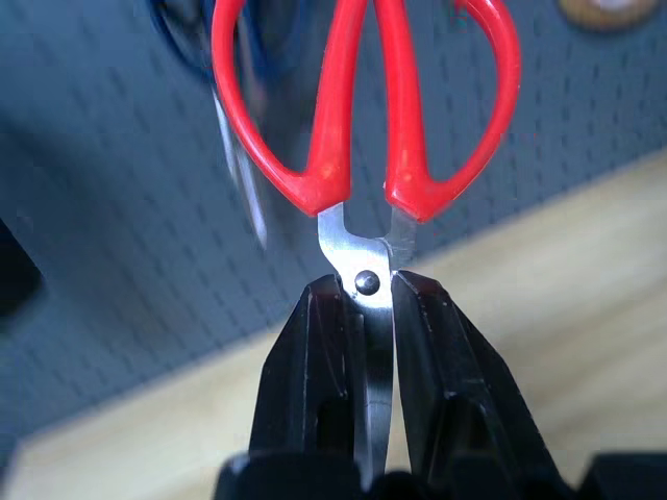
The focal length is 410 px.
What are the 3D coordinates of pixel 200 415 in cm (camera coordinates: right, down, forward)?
(-10.7, 13.1, 33.0)

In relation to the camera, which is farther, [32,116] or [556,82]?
[556,82]

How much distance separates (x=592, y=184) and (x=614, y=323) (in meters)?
0.155

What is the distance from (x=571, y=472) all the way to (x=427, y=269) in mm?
181

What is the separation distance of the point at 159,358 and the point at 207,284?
9.1 cm

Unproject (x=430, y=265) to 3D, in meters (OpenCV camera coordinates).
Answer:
(0.085, 0.010, 0.361)

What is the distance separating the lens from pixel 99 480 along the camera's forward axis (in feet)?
1.046

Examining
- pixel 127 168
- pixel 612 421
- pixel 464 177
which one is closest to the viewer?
pixel 464 177

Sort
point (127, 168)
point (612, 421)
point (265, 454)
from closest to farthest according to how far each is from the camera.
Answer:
point (265, 454), point (612, 421), point (127, 168)

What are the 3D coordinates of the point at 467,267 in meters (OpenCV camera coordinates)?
(0.112, 0.012, 0.344)

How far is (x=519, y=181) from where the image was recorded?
346mm

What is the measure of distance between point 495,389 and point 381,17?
8.9 cm

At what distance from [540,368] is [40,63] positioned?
0.343 metres

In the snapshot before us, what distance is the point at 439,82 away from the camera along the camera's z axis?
28.1 centimetres

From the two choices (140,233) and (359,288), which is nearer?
(359,288)

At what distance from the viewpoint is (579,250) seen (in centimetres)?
31.8

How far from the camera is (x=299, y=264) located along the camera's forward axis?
33.6 cm

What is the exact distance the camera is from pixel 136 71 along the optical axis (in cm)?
23.3

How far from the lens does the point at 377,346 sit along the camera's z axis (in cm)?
9.9

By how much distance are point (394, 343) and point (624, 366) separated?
222 mm

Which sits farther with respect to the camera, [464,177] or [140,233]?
[140,233]

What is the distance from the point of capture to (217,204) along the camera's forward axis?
0.290m

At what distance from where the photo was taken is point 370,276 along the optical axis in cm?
10.0
